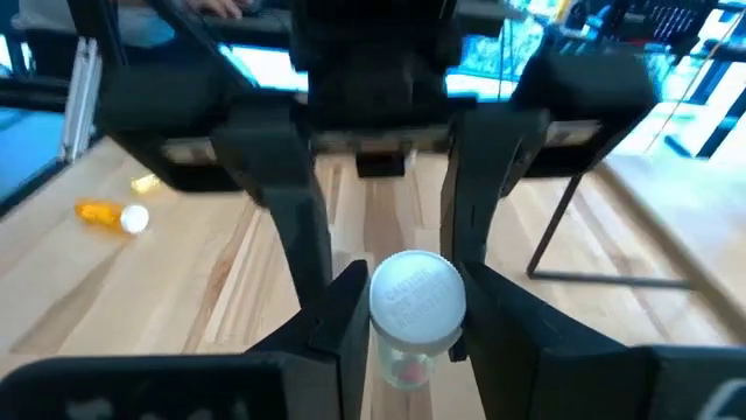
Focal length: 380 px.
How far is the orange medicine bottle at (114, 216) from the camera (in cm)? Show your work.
Actual size ≈ 7.4 cm
Edge pixels: (75, 211), (148, 221)
Size in the image = √((148 - 75)² + (221 - 211)²) = 74 px
Depth = focal length × actual size / size in the image = 380 × 7.4 / 74 = 38.0 cm
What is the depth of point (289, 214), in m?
0.148
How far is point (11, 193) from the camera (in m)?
0.390
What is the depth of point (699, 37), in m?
1.938
